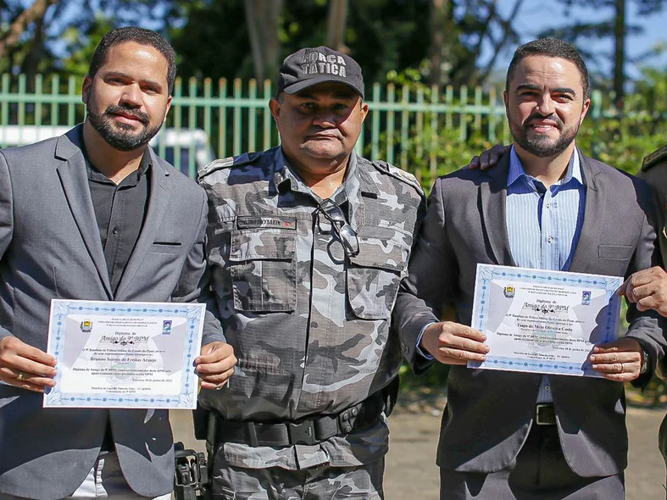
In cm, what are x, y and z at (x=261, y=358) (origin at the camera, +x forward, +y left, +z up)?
(306, 23, -36)

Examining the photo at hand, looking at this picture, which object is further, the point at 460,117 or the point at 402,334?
the point at 460,117

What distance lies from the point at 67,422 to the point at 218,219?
81 cm

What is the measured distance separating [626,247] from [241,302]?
1.27 metres

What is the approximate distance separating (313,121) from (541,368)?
1109 millimetres

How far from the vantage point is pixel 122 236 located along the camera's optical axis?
284cm

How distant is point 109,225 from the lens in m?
2.84

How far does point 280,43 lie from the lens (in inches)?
578

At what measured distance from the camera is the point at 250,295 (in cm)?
308

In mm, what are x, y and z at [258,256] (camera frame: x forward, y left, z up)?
(3073, 246, -21)

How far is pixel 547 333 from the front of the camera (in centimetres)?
279

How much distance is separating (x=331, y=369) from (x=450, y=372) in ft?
1.40

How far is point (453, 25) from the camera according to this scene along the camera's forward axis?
1667 centimetres

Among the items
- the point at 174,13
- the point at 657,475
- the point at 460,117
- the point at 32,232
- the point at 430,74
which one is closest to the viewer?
the point at 32,232

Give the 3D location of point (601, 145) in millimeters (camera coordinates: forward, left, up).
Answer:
(7508, -2212, 867)

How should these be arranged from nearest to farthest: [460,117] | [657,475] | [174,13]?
[657,475], [460,117], [174,13]

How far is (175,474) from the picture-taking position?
301cm

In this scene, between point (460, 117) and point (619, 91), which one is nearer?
point (460, 117)

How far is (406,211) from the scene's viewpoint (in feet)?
10.7

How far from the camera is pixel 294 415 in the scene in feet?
10.0

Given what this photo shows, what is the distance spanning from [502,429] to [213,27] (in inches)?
557

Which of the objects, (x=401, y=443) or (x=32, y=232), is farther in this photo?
(x=401, y=443)

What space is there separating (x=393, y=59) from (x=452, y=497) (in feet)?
42.6
